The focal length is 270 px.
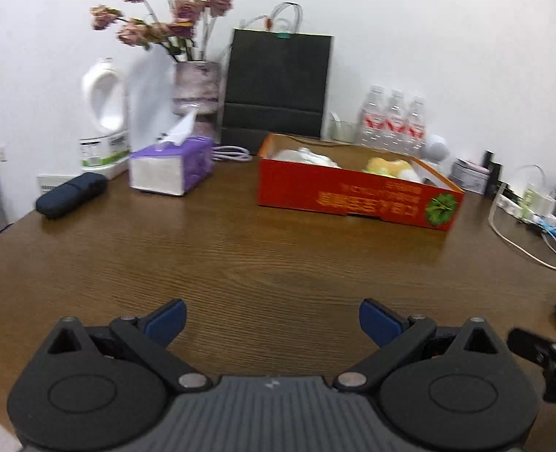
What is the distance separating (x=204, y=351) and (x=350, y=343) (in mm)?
111

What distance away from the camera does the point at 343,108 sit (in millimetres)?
702

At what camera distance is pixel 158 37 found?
0.514 m

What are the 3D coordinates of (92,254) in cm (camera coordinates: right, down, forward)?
(-20.6, 3.0, 25.2)

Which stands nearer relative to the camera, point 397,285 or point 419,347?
point 419,347

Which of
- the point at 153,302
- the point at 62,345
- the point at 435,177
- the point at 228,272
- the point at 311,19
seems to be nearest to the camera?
the point at 62,345

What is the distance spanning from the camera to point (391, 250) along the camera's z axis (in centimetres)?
32.3

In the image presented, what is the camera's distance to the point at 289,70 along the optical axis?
1.893 ft

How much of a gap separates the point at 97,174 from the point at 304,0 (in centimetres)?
68.1

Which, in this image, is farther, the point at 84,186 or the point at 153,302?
the point at 84,186

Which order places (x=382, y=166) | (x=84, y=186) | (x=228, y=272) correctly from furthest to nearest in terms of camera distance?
(x=382, y=166), (x=84, y=186), (x=228, y=272)

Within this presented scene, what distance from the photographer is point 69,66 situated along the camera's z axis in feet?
2.194

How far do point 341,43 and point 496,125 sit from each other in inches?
22.35

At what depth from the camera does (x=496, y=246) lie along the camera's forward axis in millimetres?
371

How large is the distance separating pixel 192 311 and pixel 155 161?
265mm

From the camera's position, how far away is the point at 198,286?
235 mm

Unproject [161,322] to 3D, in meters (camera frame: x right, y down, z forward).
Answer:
(-0.051, 0.042, 0.106)

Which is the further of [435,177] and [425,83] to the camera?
[425,83]

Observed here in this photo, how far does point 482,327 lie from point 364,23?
79.9 centimetres

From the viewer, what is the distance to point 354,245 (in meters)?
0.325

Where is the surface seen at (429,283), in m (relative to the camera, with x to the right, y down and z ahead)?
(0.169, 0.063, 0.267)

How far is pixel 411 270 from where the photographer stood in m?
0.287

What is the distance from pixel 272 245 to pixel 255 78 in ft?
1.554
